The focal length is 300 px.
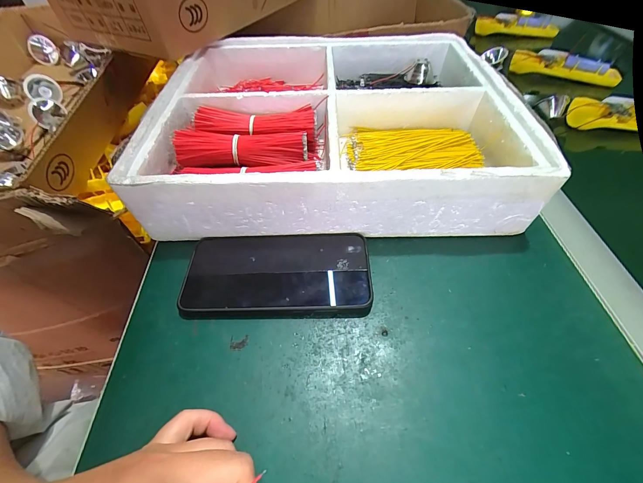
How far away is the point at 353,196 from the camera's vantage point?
0.831 feet

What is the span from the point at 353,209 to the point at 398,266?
0.231 feet

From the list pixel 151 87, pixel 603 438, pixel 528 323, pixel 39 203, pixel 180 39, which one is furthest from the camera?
pixel 151 87

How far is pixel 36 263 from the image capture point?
0.367m

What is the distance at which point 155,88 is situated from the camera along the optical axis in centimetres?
56.5

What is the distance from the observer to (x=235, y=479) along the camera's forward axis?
152 mm

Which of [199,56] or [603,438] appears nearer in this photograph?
[603,438]

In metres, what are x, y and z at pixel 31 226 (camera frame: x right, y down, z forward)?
(-0.312, -0.016, 0.321)

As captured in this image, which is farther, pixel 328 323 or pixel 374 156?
pixel 374 156

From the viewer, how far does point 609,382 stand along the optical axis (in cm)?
21.3

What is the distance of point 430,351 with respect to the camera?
232 millimetres

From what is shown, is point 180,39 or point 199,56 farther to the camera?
point 199,56

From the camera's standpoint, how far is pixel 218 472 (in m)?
0.151

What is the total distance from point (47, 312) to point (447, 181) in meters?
0.558

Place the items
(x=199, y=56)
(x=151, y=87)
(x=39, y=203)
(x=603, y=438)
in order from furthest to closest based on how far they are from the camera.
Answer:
(x=151, y=87) → (x=199, y=56) → (x=39, y=203) → (x=603, y=438)

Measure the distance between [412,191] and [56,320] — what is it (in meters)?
0.545

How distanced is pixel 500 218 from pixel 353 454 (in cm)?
23.0

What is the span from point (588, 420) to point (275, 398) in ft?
0.703

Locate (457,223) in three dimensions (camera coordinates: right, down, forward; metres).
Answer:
(0.128, -0.017, 0.281)

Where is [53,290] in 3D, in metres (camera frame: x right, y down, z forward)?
(-0.367, 0.067, 0.409)

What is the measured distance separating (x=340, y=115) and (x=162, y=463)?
0.346 m

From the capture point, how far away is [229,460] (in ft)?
0.514

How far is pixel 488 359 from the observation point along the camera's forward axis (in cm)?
22.8
